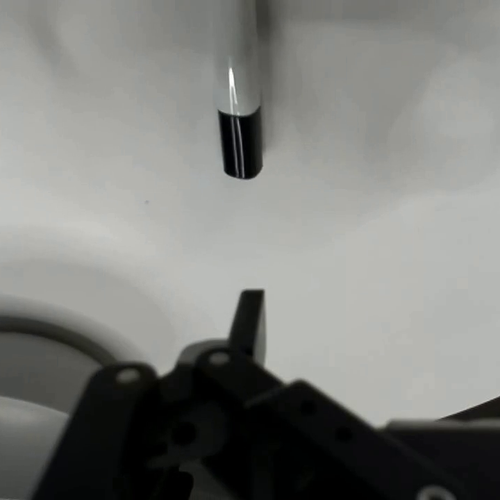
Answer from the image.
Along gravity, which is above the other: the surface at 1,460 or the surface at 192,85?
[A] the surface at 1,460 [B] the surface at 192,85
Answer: A
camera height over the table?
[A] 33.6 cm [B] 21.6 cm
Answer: B
